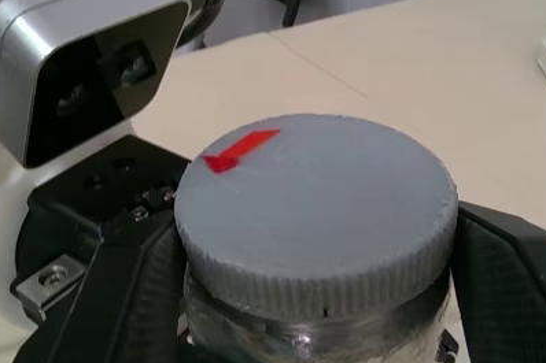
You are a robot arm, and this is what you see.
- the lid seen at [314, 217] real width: 46 millimeters
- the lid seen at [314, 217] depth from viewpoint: 89 millimeters
